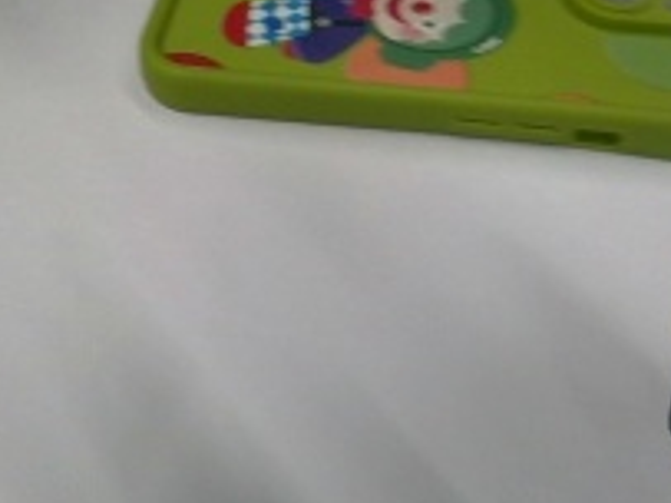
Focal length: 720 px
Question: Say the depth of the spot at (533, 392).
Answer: The camera is 150 mm from the spot at (533, 392).

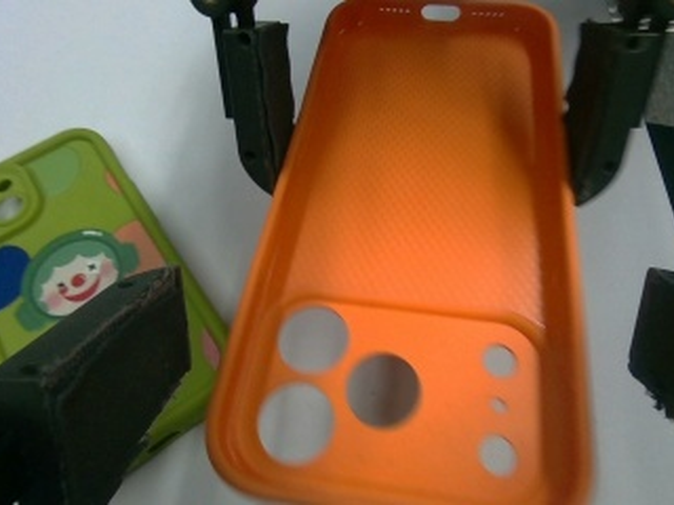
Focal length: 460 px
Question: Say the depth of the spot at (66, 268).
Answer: The camera is 190 mm from the spot at (66, 268).

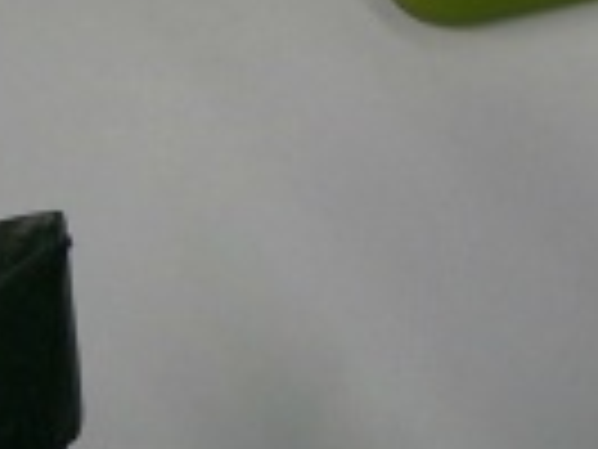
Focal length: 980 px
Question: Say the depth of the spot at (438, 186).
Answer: The camera is 159 mm from the spot at (438, 186).

